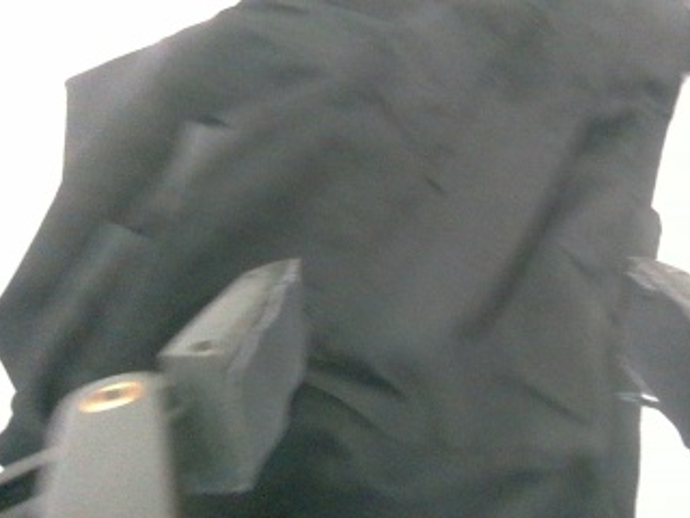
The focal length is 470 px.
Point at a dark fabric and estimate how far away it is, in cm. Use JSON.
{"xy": [415, 143], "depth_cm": 19.1}
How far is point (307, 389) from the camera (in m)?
0.133
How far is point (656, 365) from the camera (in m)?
0.084
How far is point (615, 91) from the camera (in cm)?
22.9
